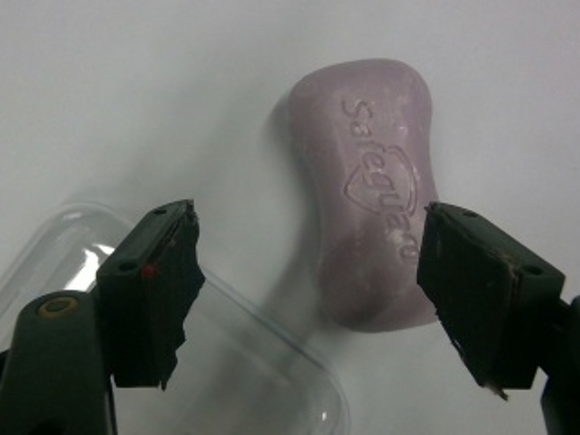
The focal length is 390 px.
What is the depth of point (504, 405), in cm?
14.7
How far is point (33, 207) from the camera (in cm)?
16.2
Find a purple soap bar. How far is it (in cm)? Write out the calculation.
Location: (359, 102)
Edges: (353, 61), (391, 329)
Size in pixels = √((391 - 353)² + (329 - 61)²) = 271 px
Actual size ≈ 9.1 cm
Distance from the camera = focal length · actual size / size in pixels = 390 · 9.1 / 271 = 13.1 cm
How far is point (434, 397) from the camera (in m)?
0.148
